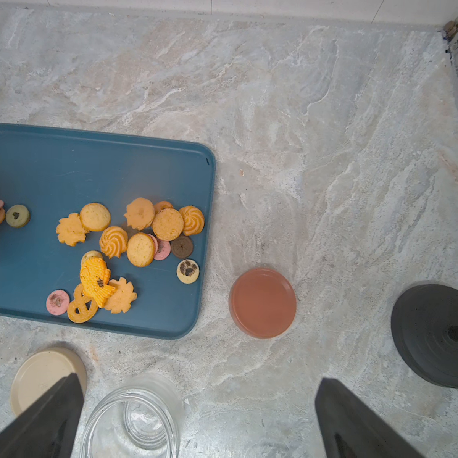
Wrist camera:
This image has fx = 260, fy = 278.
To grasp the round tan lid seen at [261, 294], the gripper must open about 8.4 cm.
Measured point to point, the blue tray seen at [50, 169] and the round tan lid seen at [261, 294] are 36.0 cm apart.
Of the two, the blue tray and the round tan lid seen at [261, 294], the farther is the blue tray.
